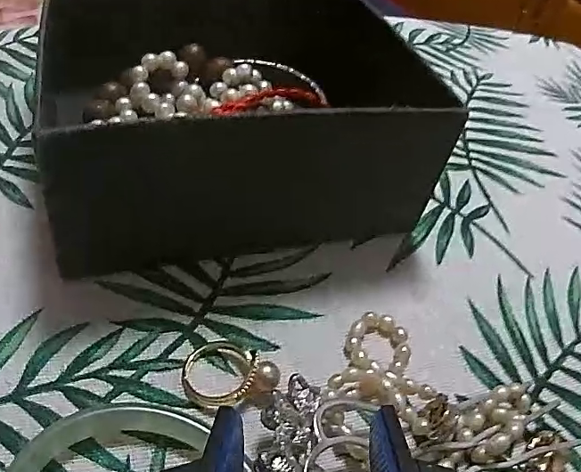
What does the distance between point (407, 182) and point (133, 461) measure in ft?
0.40

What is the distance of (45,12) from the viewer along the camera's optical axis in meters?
0.17

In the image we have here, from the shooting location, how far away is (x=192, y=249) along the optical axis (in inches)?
6.68

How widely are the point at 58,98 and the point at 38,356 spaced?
0.13 meters

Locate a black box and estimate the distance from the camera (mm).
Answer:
(247,198), 161 mm

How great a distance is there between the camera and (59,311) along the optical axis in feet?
0.50

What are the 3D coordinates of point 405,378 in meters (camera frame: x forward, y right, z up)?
(0.155, 0.034, -0.042)

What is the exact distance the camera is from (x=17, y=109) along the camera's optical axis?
0.22m

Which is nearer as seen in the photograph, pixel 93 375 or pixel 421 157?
pixel 93 375

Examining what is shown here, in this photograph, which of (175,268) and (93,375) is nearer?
(93,375)

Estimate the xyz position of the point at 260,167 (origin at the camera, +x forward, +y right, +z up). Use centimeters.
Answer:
(15.3, -0.8, 1.9)

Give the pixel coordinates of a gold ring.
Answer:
(220, 378)

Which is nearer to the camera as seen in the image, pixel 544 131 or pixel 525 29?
pixel 544 131

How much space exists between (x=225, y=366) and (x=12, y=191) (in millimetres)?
105

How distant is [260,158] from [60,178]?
54 millimetres

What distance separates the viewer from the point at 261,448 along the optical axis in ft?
0.43

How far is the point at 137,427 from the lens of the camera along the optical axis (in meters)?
0.13

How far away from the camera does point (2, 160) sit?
0.19 m

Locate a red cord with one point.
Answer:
[264,95]

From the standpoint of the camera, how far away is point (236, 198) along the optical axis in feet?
0.52
